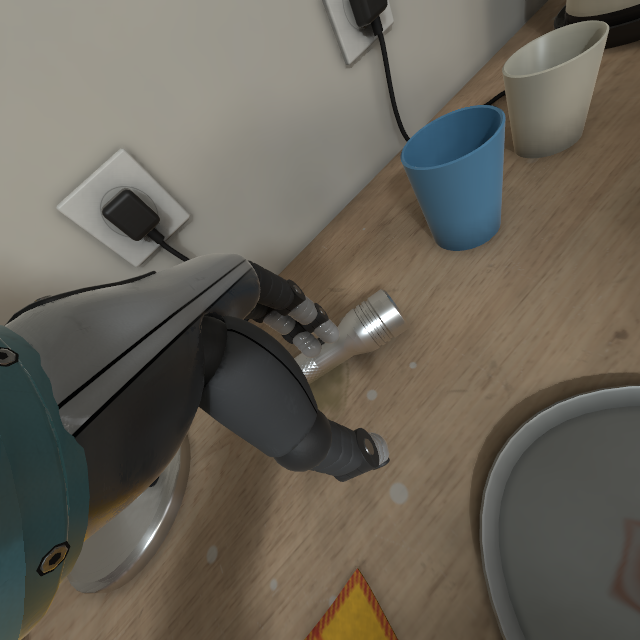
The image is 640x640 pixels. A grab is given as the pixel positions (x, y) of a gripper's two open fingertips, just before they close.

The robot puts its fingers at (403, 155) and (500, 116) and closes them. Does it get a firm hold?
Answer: No

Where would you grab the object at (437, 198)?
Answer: [[403, 188], [513, 147]]

